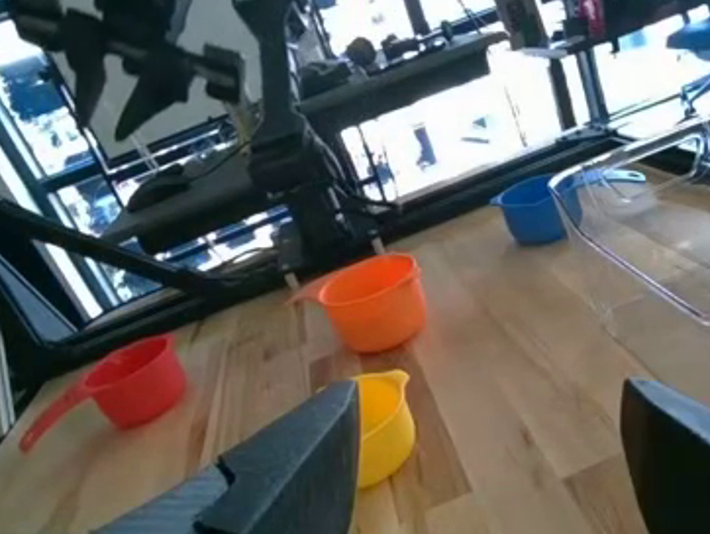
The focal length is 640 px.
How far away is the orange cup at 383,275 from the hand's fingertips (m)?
roughly 0.445m

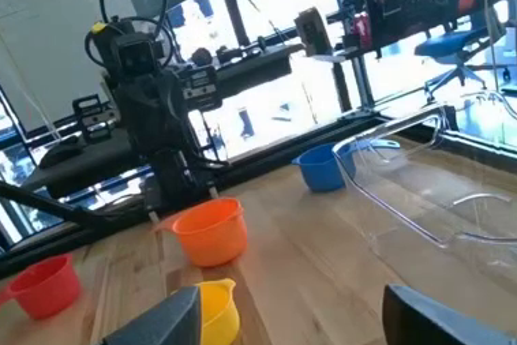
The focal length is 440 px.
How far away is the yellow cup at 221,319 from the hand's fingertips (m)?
roughly 0.267m

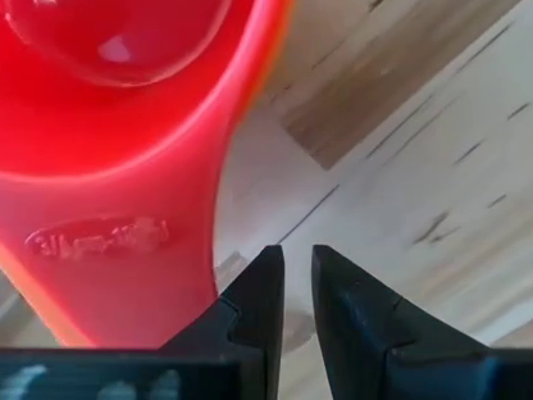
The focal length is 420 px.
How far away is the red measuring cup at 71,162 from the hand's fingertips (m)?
roughly 0.062m

